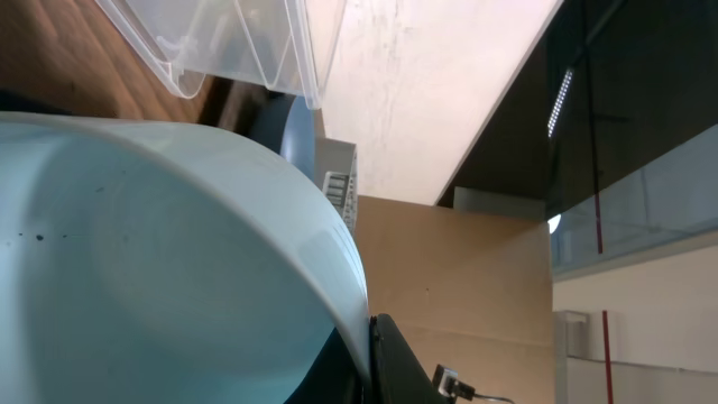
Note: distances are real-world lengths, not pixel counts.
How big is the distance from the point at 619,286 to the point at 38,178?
2.285 metres

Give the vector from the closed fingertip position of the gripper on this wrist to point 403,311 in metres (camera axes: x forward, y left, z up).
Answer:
(1.077, -0.135, -0.315)

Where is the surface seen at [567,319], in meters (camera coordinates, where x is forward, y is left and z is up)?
(2.197, -1.249, -0.707)

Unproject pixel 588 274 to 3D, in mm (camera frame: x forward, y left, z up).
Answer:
(1975, -1239, -390)

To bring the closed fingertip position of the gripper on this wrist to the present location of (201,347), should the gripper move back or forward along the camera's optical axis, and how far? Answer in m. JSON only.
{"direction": "forward", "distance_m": 0.042}

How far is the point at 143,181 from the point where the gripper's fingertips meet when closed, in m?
0.079

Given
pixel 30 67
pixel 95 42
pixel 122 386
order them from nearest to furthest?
pixel 122 386
pixel 30 67
pixel 95 42

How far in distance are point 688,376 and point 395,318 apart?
1.629 meters

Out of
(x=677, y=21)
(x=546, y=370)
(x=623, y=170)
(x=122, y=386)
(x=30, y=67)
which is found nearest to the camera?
(x=122, y=386)

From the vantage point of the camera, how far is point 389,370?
0.063 meters

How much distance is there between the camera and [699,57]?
2.017 feet

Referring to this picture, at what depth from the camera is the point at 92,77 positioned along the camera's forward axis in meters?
0.182

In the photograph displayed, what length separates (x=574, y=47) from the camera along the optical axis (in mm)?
581

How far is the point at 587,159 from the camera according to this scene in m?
0.929

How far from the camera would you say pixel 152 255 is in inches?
4.97

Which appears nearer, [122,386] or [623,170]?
[122,386]

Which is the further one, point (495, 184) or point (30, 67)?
point (495, 184)

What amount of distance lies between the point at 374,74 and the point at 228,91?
39.6 cm

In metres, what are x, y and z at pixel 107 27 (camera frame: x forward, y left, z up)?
(0.185, 0.131, 0.090)

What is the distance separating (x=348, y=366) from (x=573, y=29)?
25.63 inches

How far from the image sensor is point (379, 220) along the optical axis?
1261mm

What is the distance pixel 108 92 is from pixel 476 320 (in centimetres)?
118.1

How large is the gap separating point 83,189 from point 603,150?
1.070m

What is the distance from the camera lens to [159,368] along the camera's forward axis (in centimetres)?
13.0

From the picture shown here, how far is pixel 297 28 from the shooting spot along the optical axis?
0.587 feet

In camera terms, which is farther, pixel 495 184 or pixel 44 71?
pixel 495 184

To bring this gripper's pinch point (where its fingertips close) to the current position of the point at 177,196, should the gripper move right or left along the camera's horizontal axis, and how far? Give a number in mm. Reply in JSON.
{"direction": "left", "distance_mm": 59}
